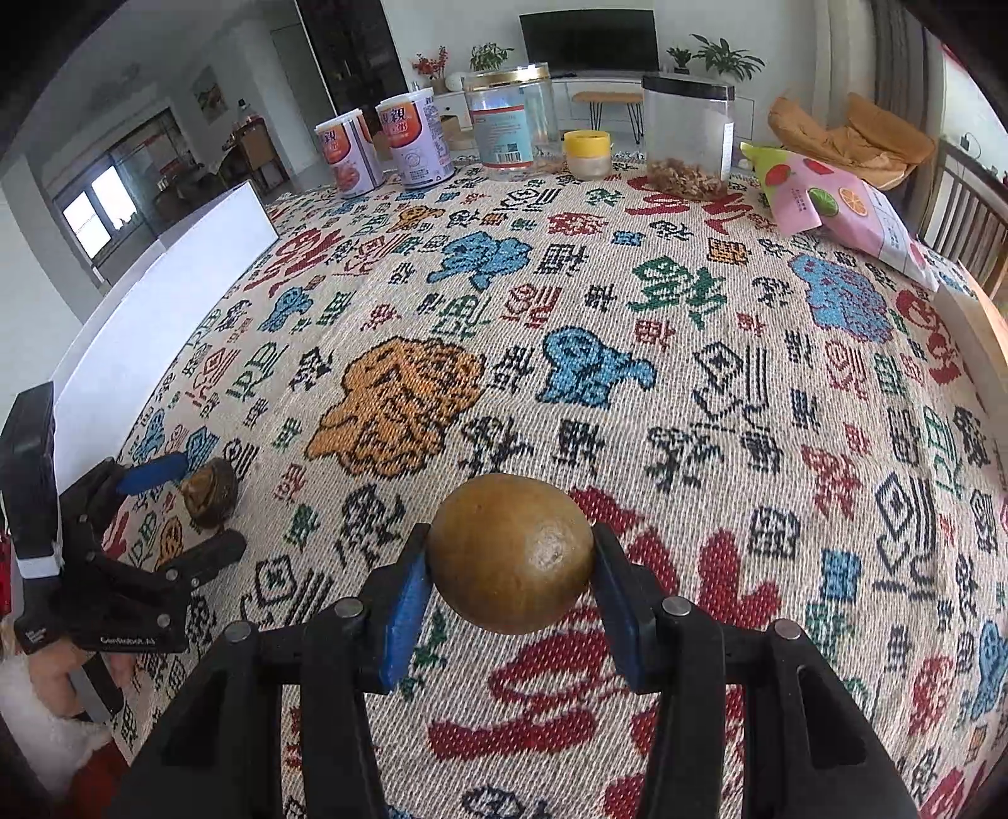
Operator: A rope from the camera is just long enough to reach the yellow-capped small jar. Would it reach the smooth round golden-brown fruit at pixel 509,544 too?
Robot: Yes
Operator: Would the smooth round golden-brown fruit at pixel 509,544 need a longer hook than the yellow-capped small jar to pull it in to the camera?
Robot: No
